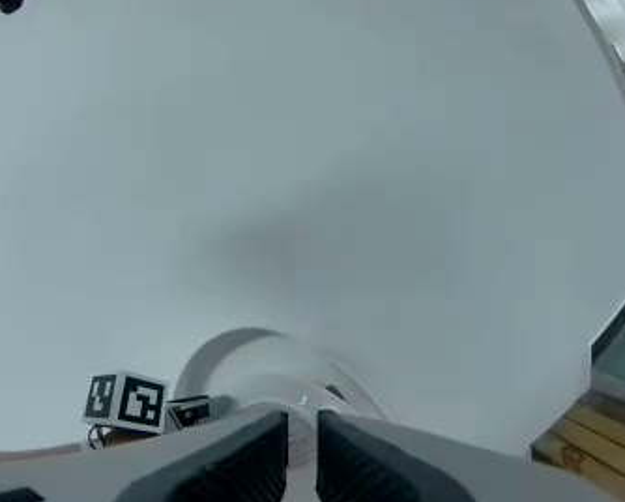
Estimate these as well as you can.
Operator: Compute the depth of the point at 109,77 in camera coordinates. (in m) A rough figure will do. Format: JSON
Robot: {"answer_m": 0.49}
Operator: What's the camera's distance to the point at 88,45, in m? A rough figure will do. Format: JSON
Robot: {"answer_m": 0.48}
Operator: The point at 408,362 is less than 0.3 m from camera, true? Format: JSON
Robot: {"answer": false}
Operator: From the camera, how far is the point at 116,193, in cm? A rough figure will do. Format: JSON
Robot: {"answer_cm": 49}
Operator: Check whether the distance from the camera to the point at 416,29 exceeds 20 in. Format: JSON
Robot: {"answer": true}
